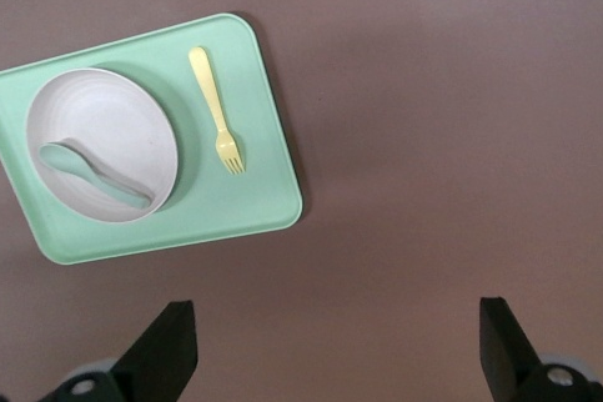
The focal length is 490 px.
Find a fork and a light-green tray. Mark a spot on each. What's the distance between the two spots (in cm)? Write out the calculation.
Fork: at (199, 59), depth ≈ 55.7 cm
Light-green tray: at (212, 202), depth ≈ 60.7 cm
Gap in the image plane ≈ 17.3 cm
Depth gap = 60.7 - 55.7 = 5.0 cm
Straight-line distance = sqrt(gap in the image plane^2 + depth gap^2) = sqrt(17.3^2 + 5.0^2) = 18.0 cm
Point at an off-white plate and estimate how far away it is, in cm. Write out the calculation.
Position in the image: (94, 111)
Edges: (43, 86), (162, 205)
Size in pixels = sqrt((162 - 43)^2 + (205 - 86)^2) = 168 px
Real size ≈ 19.8 cm
Distance = focal length * real size / size in pixels = 490 * 19.8 / 168 = 57.8 cm
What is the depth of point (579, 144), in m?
0.534
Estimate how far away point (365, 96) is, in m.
0.551
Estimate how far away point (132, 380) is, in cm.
11.3
